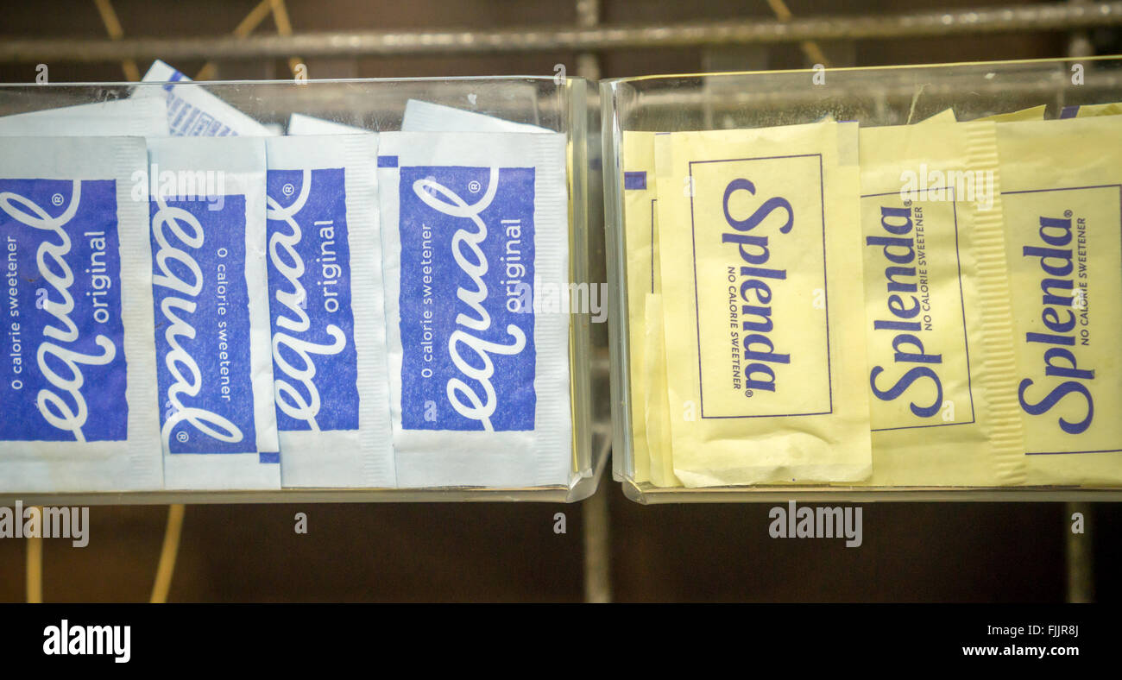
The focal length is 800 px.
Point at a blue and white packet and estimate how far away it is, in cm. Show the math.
Location: (475, 307)
Opposite edges: (466, 133), (486, 486)
Size in pixels = √((486 - 466)² + (486 - 133)²) = 354 px
Physical size ≈ 6.3 cm
Distance from the camera = focal length · physical size / size in pixels = 800 · 6.3 / 354 = 14.2 cm
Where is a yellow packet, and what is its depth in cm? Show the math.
Location: (763, 305)
Opposite edges: (753, 129), (773, 479)
Size in pixels = √((773 - 753)² + (479 - 129)²) = 351 px
Physical size ≈ 6.2 cm
Distance from the camera = focal length · physical size / size in pixels = 800 · 6.2 / 351 = 14.1 cm
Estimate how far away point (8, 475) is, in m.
0.149
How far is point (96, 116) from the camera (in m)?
0.146
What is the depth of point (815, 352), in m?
0.142
